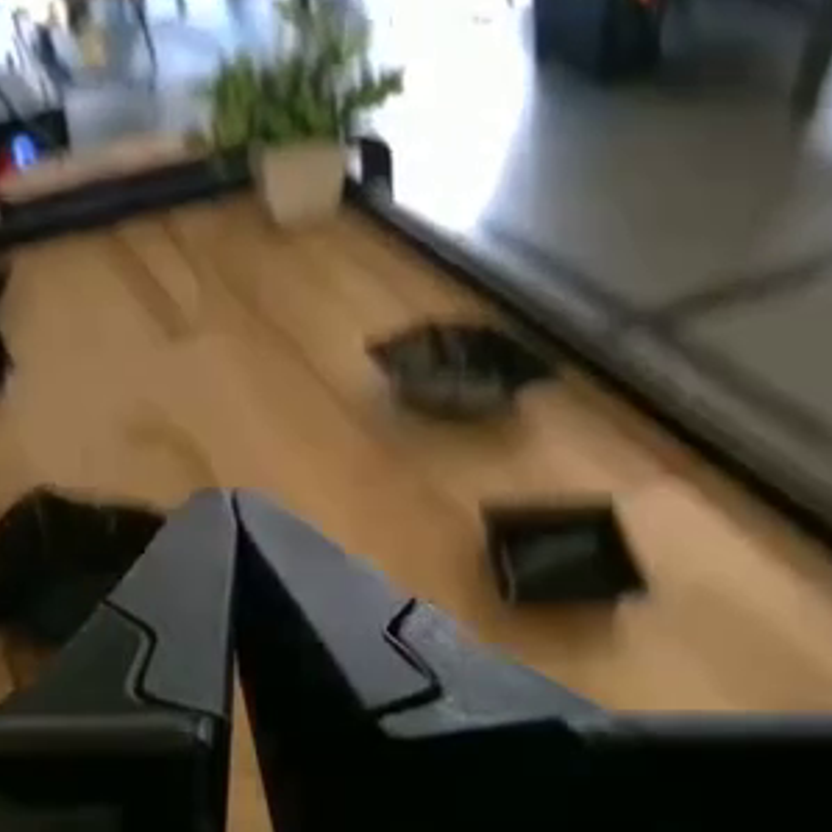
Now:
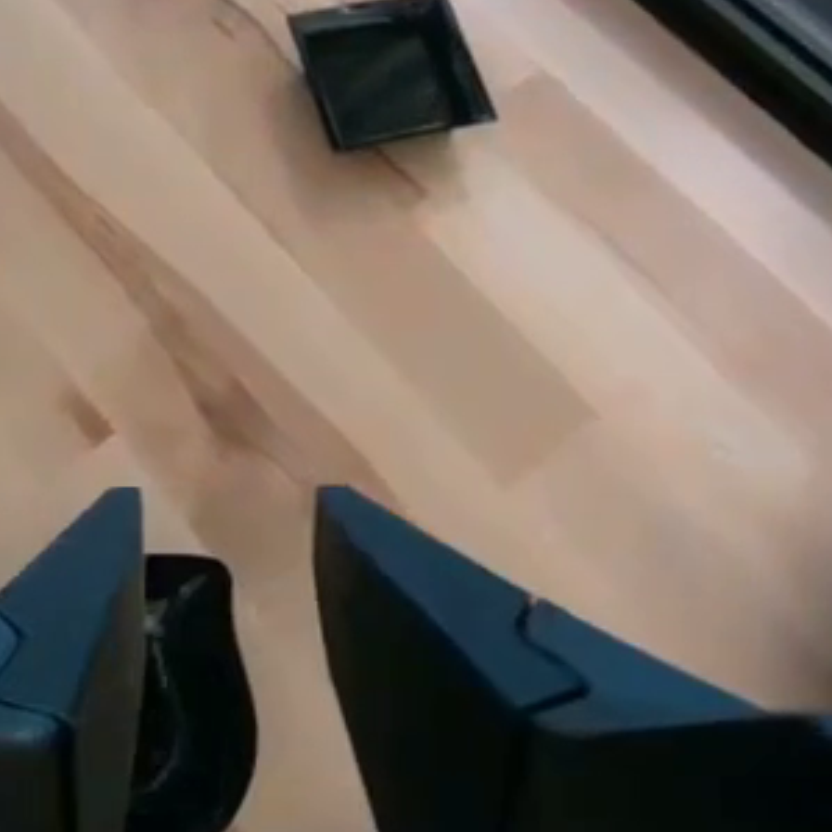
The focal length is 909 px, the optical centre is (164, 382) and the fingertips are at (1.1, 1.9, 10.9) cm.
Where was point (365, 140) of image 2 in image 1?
[534, 596]
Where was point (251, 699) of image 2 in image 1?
out of view
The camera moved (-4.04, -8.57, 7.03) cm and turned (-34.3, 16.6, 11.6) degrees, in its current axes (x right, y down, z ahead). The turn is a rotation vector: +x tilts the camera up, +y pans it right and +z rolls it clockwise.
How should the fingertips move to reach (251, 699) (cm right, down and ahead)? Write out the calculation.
Same point in image 1: out of view, so can't triangulate
Estimated depth ≈ 25.4 cm
Right of the camera = (x - centre x) * depth / focal length = (251 - 164) * 25.4 / 909 = 2.4 cm
Down from the camera = (y - centre y) * depth / focal length = (699 - 382) * 25.4 / 909 = 8.9 cm
Offset = (right, down, depth) - fingertips = (2.4, 8.9, 25.4) - (1.1, 1.9, 10.9) = (1.3, 7.0, 14.5) cm
Between the fingers? no
